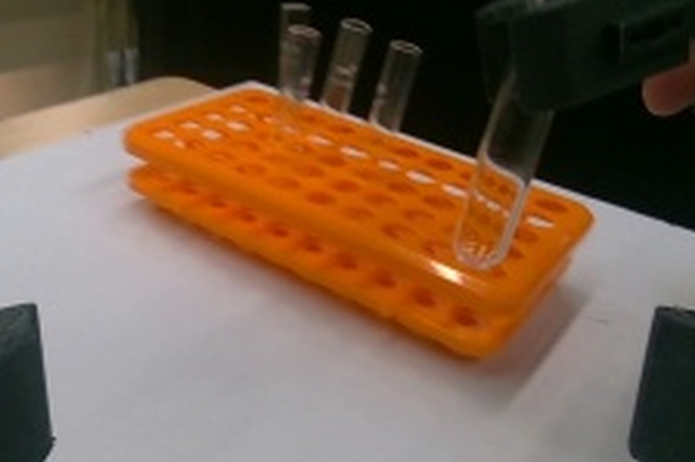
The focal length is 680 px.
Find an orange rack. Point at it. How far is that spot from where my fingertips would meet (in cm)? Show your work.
Where the fingertips would meet: pixel (329, 337), depth ~ 11.2 cm
Orange rack: pixel (336, 196), depth ~ 34.5 cm
Forward = object depth - fingertip depth = 34.5 - 11.2 = 23.3 cm
Right of the fingertips ~ 2.4 cm
Down from the fingertips ~ -6.8 cm
Distance = sqrt(forward**2 + right**2 + down**2) = sqrt(23.3**2 + 2.4**2 + (-6.8)**2) = 24.4 cm
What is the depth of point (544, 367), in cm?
32.8
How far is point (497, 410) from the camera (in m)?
0.299
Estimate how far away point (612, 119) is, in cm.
97.1
